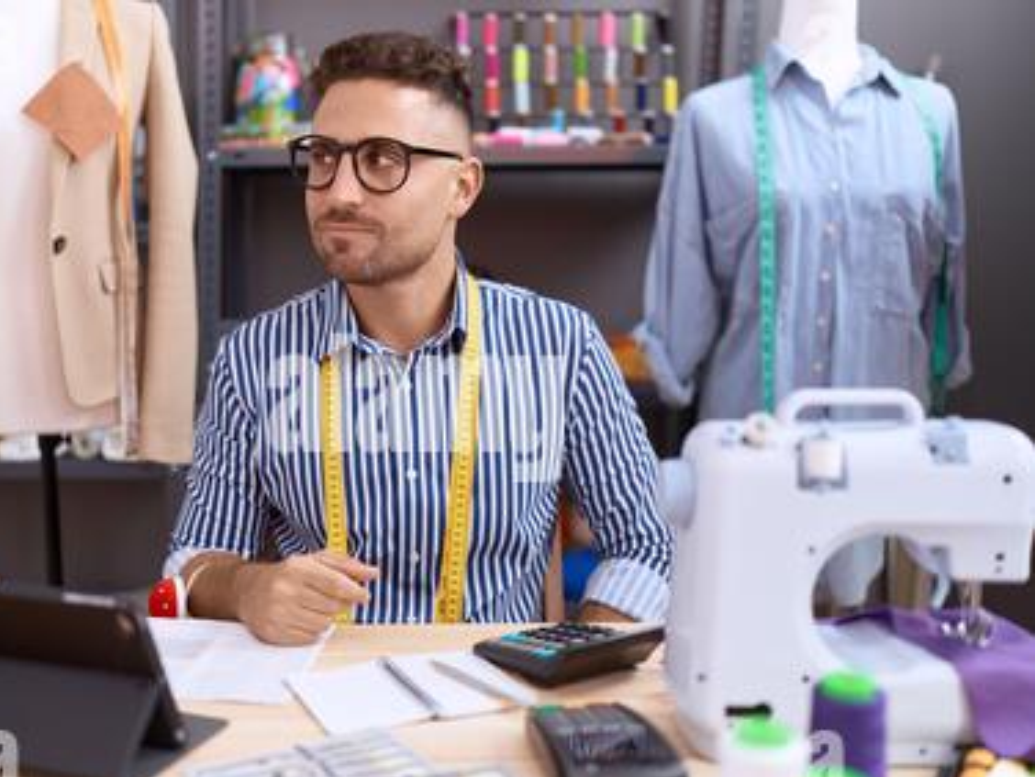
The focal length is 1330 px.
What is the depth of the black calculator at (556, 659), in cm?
139.2
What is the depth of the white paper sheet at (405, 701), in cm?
131.7
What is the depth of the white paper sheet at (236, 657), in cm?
143.7
